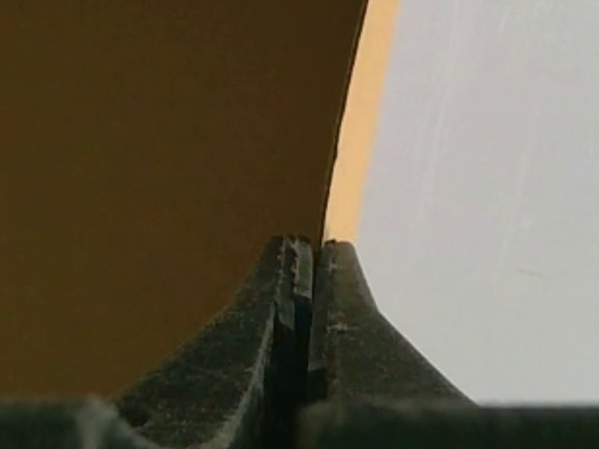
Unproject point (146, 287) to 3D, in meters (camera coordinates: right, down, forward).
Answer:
(-0.037, 0.015, 0.209)

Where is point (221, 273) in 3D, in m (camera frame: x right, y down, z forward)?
(-0.018, 0.011, 0.207)

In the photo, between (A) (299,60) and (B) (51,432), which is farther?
(A) (299,60)

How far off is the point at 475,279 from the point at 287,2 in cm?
45.0

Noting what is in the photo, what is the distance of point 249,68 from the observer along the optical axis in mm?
211

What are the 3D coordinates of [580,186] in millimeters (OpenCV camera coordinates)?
(205, -28, 604)

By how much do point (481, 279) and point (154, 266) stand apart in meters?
0.45

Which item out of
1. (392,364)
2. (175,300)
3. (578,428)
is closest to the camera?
(578,428)

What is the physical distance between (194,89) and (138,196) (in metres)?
0.03

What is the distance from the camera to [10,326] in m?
0.21

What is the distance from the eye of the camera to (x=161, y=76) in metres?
0.21

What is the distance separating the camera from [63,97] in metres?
0.21

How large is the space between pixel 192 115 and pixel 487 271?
45.2 cm

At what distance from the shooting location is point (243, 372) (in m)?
0.09

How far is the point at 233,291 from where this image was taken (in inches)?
8.10

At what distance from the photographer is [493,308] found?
2.071 ft

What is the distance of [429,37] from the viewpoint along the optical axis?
60.1 cm

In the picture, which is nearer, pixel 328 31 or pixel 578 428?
pixel 578 428

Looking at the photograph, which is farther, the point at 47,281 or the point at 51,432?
the point at 47,281

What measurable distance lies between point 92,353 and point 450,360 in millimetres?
469

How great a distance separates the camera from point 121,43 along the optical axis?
0.21m

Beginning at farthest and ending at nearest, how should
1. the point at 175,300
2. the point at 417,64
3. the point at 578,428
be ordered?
1. the point at 417,64
2. the point at 175,300
3. the point at 578,428

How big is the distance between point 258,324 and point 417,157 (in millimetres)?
530
